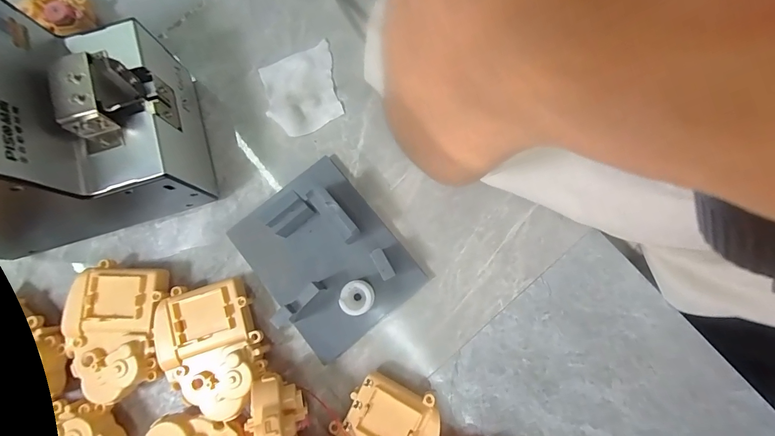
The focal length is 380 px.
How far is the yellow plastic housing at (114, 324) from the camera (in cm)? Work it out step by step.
Edges: (109, 260), (109, 404)
Physical size ≈ 11.5 cm
Apparent size = 404 - 260 = 144 px
Depth = focal length · physical size / apparent size = 380 · 11.5 / 144 = 30.3 cm
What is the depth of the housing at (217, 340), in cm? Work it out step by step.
Edges: (225, 279), (225, 422)
Physical size ≈ 11.0 cm
Apparent size = 422 - 279 = 143 px
Depth = focal length · physical size / apparent size = 380 · 11.0 / 143 = 29.2 cm
